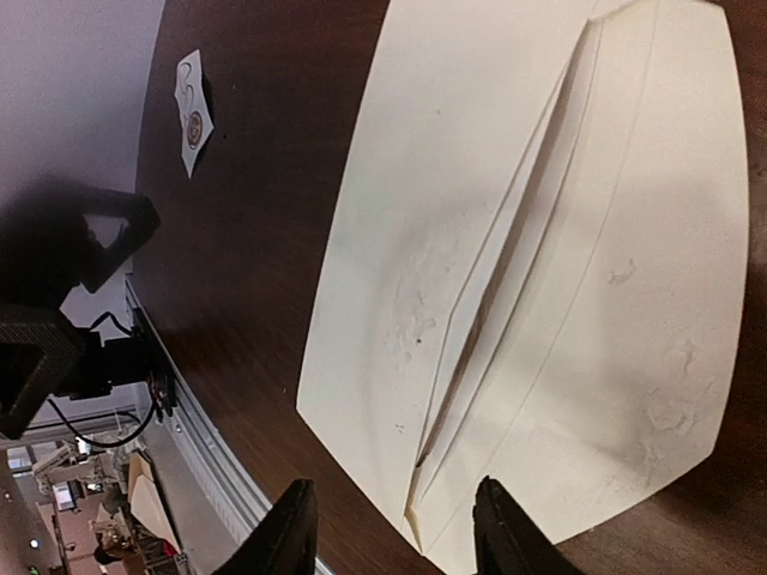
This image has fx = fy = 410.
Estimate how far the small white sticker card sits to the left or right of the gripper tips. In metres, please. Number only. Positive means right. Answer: -0.174
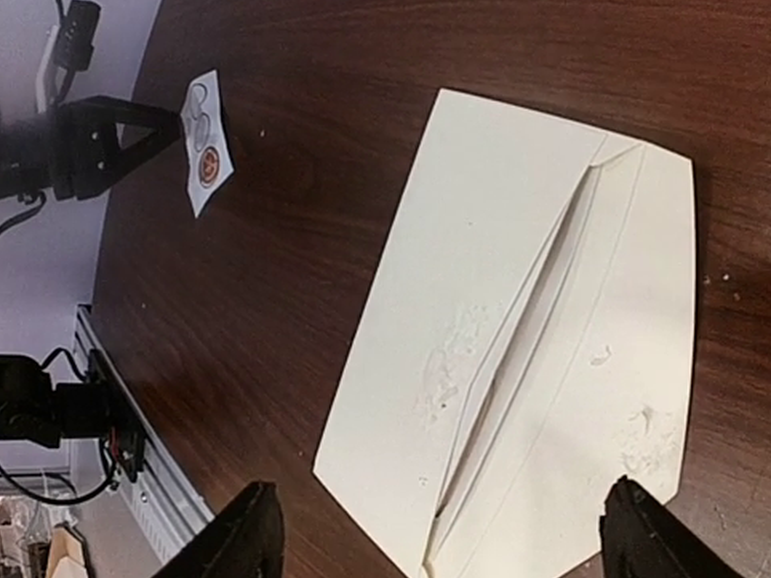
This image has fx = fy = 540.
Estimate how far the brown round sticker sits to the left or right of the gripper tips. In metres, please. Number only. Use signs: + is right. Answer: -0.177
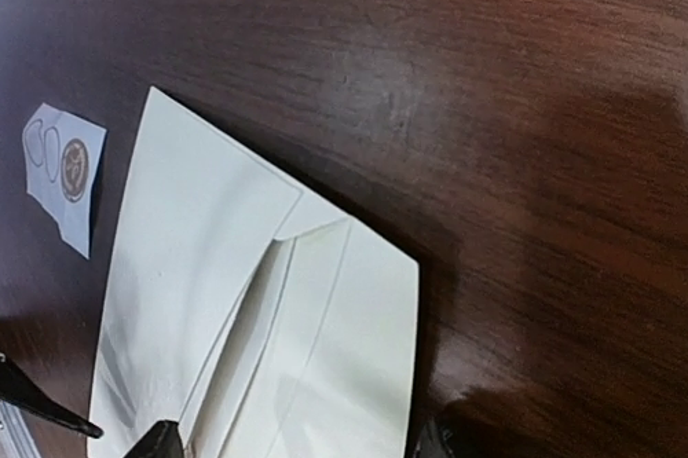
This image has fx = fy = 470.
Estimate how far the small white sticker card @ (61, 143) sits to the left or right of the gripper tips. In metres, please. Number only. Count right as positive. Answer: -0.129
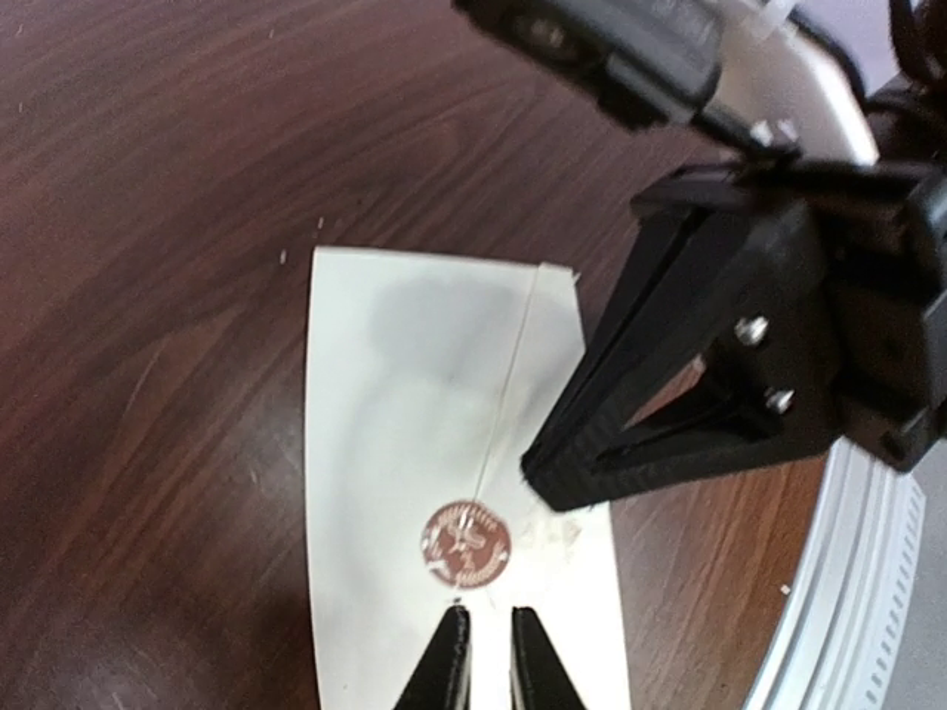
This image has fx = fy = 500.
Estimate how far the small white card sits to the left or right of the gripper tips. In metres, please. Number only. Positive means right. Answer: -0.019
